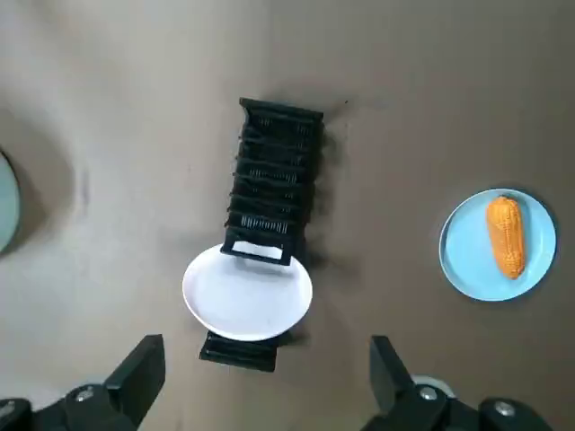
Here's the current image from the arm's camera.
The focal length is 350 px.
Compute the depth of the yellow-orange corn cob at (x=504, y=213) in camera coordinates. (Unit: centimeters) 52.7
